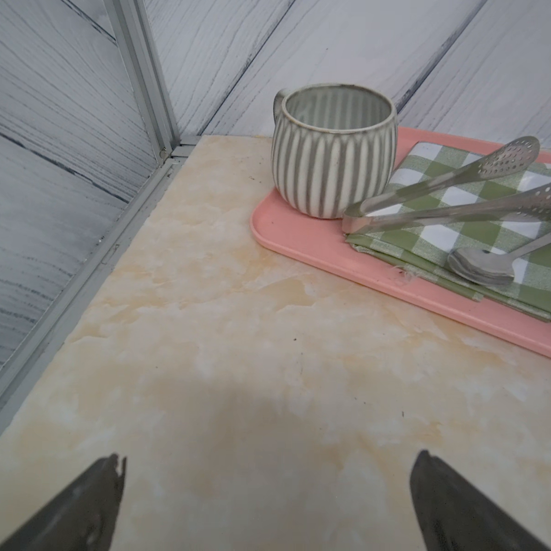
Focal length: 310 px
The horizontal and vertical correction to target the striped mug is 5.5 cm right and 8.0 cm up.
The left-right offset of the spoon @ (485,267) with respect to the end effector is 14.6 cm right.
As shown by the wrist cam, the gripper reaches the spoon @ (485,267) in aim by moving up.
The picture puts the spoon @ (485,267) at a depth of 19.8 cm.
